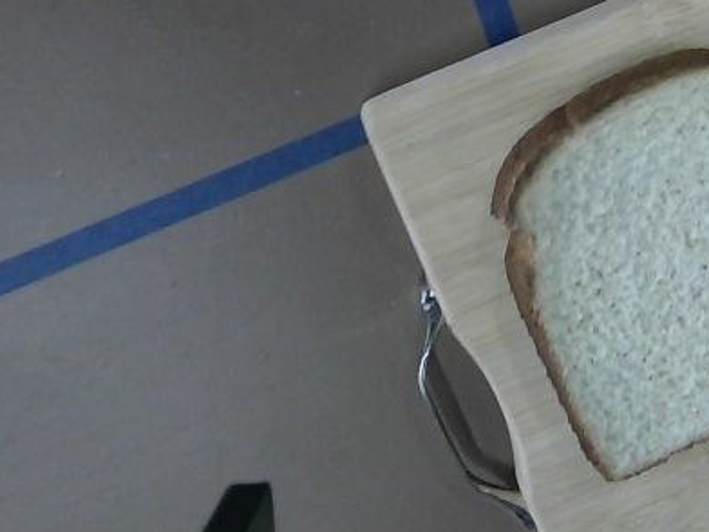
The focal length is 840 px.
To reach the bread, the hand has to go right.
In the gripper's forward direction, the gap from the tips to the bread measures 110 mm.
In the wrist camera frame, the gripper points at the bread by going up.
